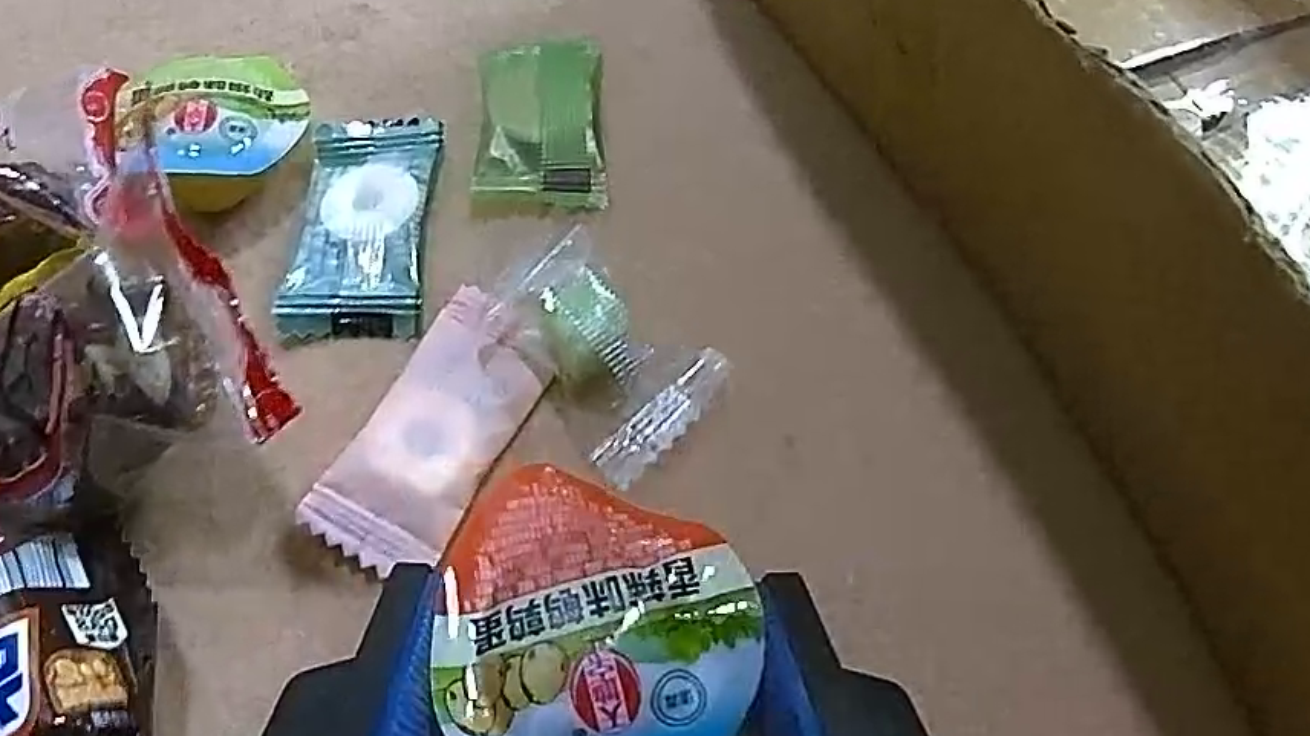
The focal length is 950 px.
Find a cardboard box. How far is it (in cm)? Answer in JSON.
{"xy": [964, 3], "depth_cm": 11.3}
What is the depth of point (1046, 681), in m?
0.117
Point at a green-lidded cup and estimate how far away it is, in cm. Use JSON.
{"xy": [215, 126], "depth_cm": 15.9}
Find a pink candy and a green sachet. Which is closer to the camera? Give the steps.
Pink candy: pixel (429, 447), depth ≈ 13.8 cm
Green sachet: pixel (536, 126), depth ≈ 17.2 cm
Depths: 13.8 < 17.2
Closer: pink candy
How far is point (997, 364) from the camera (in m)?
0.144
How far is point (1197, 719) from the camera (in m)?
0.111
